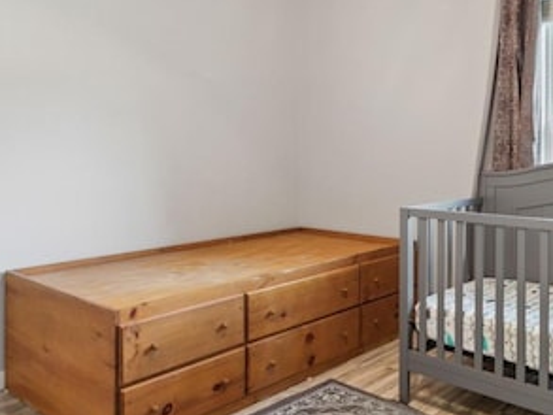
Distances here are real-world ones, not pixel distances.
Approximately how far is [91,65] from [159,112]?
0.45 meters

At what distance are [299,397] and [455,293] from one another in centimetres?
86

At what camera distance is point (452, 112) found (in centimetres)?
313

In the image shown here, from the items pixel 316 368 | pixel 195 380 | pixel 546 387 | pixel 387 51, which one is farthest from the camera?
pixel 387 51

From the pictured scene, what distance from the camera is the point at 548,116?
2.76 metres

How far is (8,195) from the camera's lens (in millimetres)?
2866

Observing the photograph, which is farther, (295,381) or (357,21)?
(357,21)

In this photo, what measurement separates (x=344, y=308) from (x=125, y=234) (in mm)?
1260

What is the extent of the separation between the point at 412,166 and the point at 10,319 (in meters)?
2.23

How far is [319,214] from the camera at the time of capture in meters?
4.01

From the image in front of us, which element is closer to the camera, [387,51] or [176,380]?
[176,380]

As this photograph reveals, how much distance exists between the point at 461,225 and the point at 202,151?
182 centimetres

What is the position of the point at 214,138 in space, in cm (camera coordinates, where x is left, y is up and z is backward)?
(37, 45, -360)

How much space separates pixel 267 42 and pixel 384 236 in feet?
5.07

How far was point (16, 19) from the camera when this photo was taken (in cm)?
281

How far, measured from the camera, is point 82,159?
307 centimetres

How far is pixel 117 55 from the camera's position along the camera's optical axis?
10.3ft

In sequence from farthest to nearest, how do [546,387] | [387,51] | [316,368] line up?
[387,51] > [316,368] > [546,387]

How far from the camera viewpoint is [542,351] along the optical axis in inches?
80.5

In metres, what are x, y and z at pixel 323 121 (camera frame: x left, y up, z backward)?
(-0.34, 0.61, -3.91)

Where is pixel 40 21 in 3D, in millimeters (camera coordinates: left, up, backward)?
(1138, 925, -2872)

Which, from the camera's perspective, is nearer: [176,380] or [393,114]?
[176,380]

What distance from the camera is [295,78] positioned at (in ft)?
13.2
